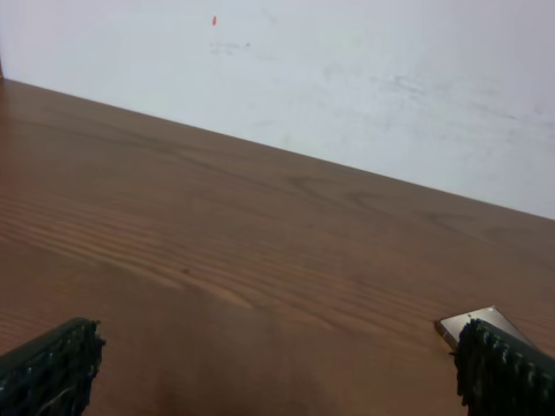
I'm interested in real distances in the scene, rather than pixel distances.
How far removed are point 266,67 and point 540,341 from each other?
0.478m

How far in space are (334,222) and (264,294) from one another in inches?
6.34

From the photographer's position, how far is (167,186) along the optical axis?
1.485 feet

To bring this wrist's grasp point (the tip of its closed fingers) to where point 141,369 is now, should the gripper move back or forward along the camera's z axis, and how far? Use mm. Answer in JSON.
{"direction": "forward", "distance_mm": 158}

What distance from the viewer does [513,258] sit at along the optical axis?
1.564 feet

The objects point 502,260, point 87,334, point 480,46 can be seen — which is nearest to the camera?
point 87,334

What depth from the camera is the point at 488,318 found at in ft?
1.155

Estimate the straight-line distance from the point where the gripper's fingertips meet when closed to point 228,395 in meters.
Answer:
0.182

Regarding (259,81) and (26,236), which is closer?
(26,236)

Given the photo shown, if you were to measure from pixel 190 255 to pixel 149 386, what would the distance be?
0.134 meters

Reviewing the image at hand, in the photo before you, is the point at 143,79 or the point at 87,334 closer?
the point at 87,334

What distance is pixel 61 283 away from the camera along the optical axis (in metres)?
0.299

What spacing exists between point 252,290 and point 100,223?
0.167m

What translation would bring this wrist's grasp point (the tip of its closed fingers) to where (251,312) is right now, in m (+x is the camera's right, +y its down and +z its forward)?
(-0.022, 0.054, 0.219)

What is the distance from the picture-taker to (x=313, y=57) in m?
0.541

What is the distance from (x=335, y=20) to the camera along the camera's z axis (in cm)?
51.4

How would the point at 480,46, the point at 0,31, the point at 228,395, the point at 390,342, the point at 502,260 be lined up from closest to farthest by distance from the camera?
the point at 228,395 → the point at 390,342 → the point at 502,260 → the point at 480,46 → the point at 0,31

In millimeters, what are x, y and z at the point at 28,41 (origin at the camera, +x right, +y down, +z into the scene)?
(-394, -265, 593)

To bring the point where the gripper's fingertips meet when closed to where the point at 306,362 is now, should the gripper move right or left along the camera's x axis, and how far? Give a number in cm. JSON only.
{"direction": "right", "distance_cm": 2.2}

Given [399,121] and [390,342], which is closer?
[390,342]

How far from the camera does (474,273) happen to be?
0.430m

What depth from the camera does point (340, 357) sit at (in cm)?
29.4

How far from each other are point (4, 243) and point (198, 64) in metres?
0.371

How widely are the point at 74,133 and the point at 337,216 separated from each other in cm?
37.6

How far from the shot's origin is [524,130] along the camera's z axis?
546mm

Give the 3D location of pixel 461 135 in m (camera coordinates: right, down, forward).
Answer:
(0.280, -0.109, 0.563)

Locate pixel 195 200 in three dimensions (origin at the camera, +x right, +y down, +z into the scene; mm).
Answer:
(-95, -9, 439)
